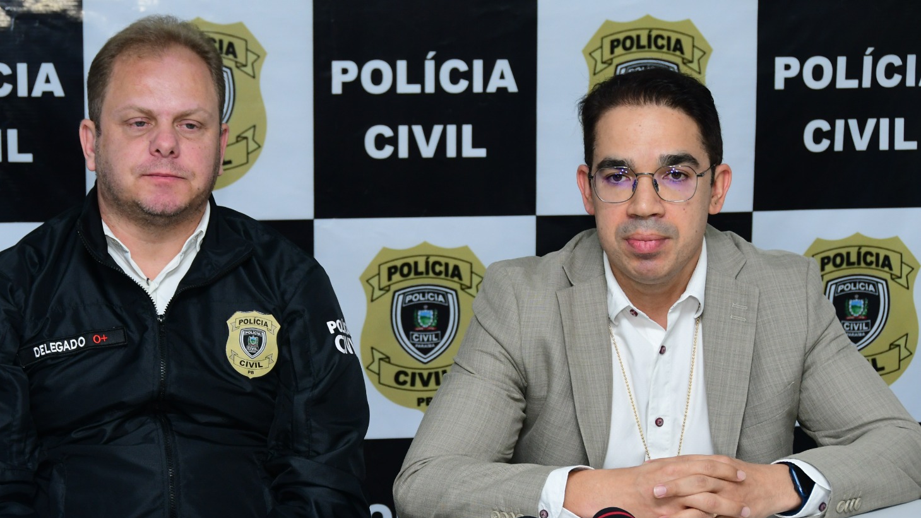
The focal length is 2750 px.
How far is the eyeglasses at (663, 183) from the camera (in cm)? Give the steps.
Opposite edges: (589, 177), (703, 175)
Physical size ≈ 12.9 cm
Apparent size = √((703 − 589)² + (177 − 175)²) = 114 px
Distance = focal length × physical size / apparent size = 2750 × 12.9 / 114 = 311.2 cm
